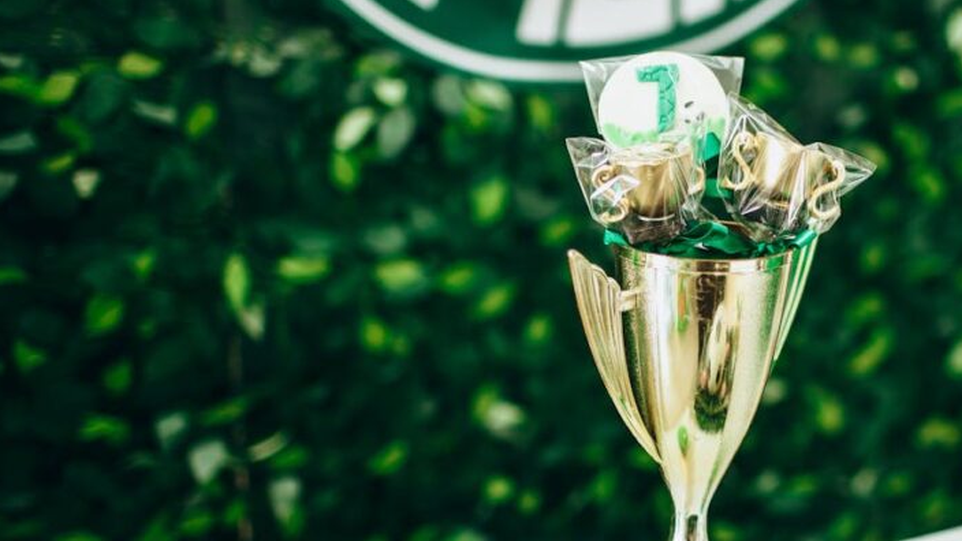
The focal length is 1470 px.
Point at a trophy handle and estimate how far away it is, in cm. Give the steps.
Pixel: (610, 338)
Endpoints: (575, 250), (657, 461)
Size in the image = √((657 − 575)² + (461 − 250)²) = 226 px
Physical size ≈ 12.3 cm
Distance = focal length × physical size ÷ size in the image = 1470 × 12.3 ÷ 226 = 80.0 cm
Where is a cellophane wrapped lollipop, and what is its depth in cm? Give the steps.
Pixel: (663, 99)
Endpoints: (588, 96), (734, 96)
Size in the image = 734 − 588 = 146 px
Physical size ≈ 7.9 cm
Distance = focal length × physical size ÷ size in the image = 1470 × 7.9 ÷ 146 = 79.5 cm
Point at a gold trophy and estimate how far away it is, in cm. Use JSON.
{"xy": [693, 436], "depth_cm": 81.4}
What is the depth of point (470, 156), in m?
1.181
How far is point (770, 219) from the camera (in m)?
0.797
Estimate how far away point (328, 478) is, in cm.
121.2
